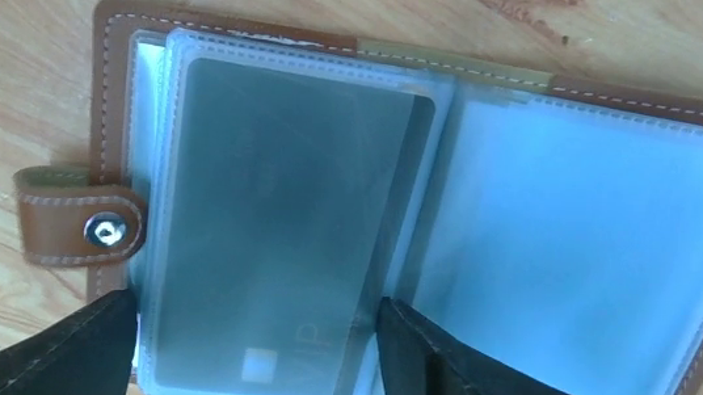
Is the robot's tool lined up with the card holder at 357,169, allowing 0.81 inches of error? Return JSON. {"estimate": false}
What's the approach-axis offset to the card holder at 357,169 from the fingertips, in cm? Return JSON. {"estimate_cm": 1.0}
